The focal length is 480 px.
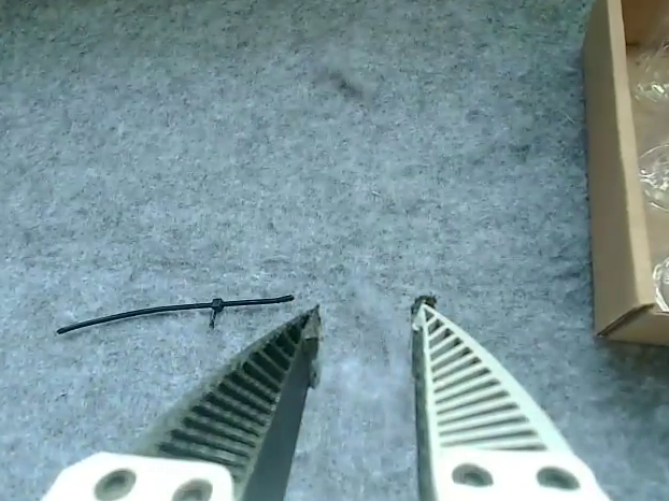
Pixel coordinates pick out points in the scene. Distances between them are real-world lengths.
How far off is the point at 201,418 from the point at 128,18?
0.293m

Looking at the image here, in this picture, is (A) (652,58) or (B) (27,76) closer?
(A) (652,58)

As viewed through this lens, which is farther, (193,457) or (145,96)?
(145,96)

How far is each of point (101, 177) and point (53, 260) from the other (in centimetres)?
4.9

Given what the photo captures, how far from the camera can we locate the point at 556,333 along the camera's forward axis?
190 millimetres

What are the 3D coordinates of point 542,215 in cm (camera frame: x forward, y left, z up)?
(21.0, -9.0, 1.5)

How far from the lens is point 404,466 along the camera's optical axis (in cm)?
17.9

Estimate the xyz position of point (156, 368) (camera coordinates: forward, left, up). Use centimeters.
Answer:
(21.0, 7.7, -5.1)

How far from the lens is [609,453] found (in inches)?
6.73

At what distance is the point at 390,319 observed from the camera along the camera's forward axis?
7.95 inches

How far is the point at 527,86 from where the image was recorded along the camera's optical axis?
23.8 centimetres

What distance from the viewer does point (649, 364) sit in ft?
0.591

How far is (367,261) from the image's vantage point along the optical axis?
0.702 ft

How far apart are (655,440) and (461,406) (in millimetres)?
122

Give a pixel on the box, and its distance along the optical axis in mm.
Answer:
(608,179), 187 mm

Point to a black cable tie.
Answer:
[216,305]

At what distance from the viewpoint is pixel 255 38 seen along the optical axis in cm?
27.9

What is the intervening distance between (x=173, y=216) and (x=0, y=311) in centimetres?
9.4

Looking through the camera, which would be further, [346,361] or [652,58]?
[652,58]
